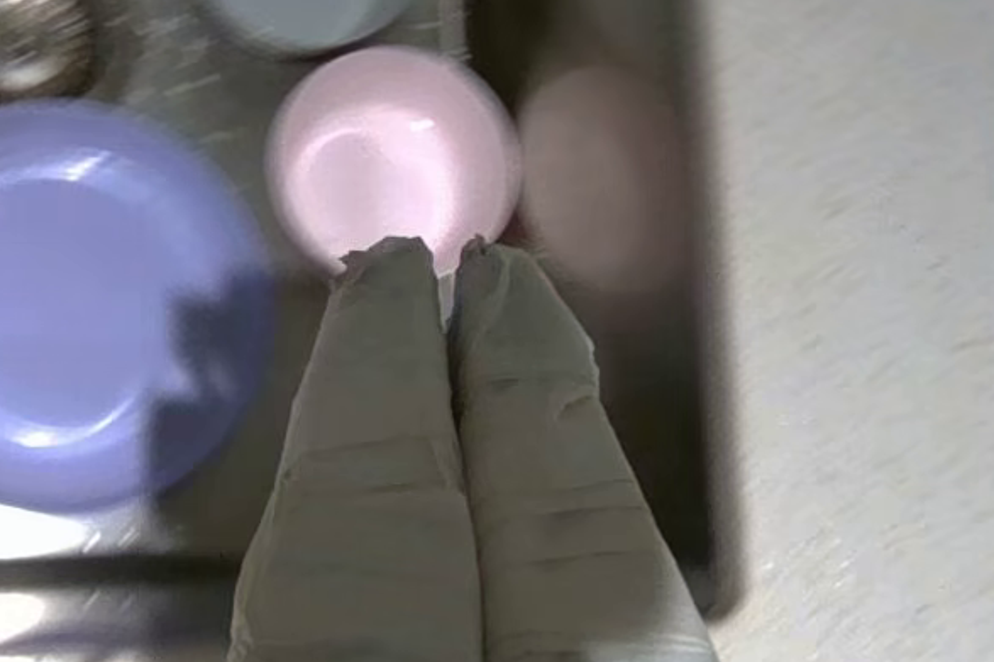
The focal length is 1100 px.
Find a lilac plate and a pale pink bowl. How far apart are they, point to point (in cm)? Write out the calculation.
Lilac plate: at (53, 285), depth ~ 53.5 cm
Pale pink bowl: at (392, 137), depth ~ 57.1 cm
Difference in the image plane ~ 18.5 cm
Depth difference = 57.1 - 53.5 = 3.6 cm
Total distance = sqrt(difference in the image plane**2 + depth difference**2) = sqrt(18.5**2 + 3.6**2) = 18.8 cm
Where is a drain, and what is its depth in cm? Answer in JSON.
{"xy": [16, 2], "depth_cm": 55.7}
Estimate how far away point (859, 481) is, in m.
0.368
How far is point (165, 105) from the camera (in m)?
0.565
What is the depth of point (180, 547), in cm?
52.6
